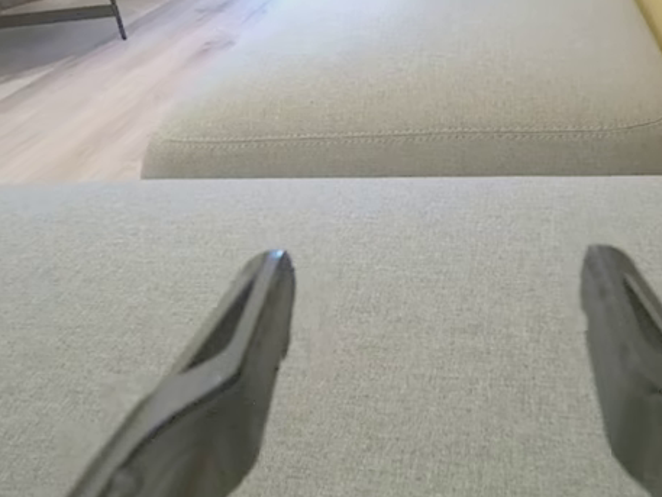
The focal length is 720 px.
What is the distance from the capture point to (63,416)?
1.091 feet

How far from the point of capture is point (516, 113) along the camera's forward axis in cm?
64.6

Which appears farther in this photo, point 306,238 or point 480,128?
point 480,128

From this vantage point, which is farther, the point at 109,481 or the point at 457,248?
the point at 457,248

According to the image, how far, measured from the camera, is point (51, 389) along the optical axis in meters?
0.35

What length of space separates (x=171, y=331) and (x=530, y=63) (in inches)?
19.24

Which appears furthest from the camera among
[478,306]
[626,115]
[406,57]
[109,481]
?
[406,57]

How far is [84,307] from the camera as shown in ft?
1.32

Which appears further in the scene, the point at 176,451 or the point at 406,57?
the point at 406,57

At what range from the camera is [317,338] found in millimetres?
342

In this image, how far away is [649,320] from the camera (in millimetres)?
87

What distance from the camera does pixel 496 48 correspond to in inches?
28.94

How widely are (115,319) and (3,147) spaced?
4.990ft

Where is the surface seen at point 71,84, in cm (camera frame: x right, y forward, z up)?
(-71.9, 208.1, 46.1)

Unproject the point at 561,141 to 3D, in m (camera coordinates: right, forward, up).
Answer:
(0.209, 0.626, 0.098)

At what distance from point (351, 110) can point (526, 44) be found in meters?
0.21

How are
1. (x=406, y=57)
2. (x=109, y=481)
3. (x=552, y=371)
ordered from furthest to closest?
(x=406, y=57), (x=552, y=371), (x=109, y=481)

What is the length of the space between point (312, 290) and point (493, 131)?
0.34 meters

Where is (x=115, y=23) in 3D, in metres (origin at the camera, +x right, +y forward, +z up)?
(-0.769, 2.643, 0.811)

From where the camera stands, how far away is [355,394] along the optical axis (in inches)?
12.13

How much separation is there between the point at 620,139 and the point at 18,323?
500mm

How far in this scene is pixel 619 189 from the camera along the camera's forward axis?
0.44 m

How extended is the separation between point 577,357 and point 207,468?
25.2 cm
